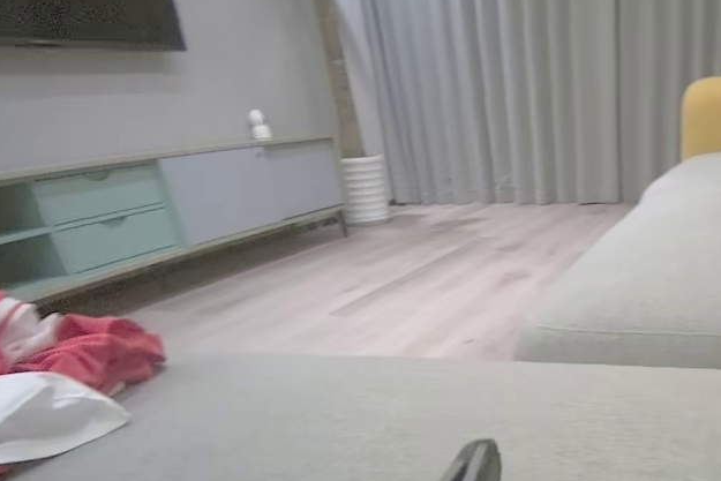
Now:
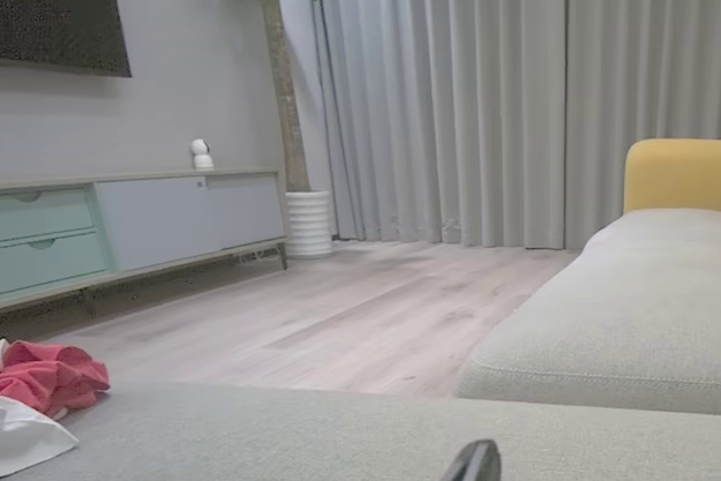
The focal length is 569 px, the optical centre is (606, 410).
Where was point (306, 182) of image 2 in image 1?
[360, 147]
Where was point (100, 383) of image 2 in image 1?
[156, 355]
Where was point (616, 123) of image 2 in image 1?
[672, 66]
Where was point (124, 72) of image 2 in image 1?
[179, 46]
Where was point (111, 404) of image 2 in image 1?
[167, 377]
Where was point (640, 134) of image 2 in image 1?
[698, 75]
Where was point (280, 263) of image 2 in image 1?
[341, 231]
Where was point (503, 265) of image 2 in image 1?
[558, 222]
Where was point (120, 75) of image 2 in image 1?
[176, 49]
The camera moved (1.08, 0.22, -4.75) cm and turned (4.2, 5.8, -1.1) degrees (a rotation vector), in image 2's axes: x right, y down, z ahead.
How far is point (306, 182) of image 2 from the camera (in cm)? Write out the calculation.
Same point in image 1: (360, 147)
Lens distortion: small
Corrected for the turn = (360, 147) rotated by (-4.2, -5.8, 1.1) degrees = (302, 179)
Disparity in x = 302 - 306 = -4 px, too small to triangulate
Estimated depth: about 327.0 cm
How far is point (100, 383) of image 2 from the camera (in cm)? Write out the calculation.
Same point in image 1: (156, 355)
Lens distortion: too large to triangulate
Estimated depth: about 51.2 cm
